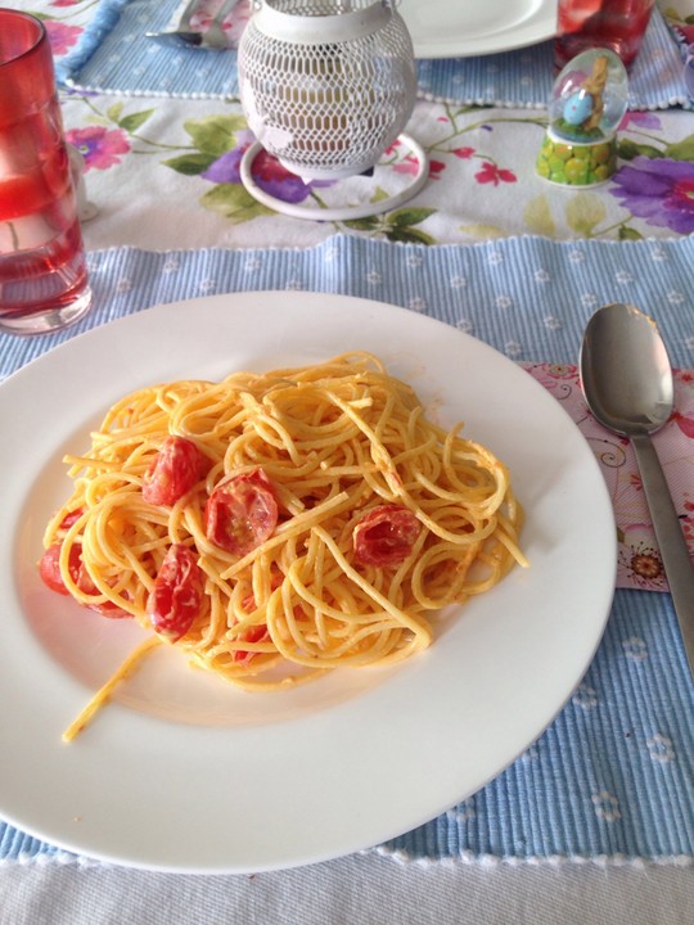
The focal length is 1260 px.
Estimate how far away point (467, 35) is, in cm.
68.1
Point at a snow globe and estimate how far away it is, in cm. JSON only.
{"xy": [585, 120], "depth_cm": 60.1}
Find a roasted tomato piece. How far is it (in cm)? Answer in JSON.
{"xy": [176, 594], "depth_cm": 42.2}
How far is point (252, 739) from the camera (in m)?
0.390
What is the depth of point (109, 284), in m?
0.575
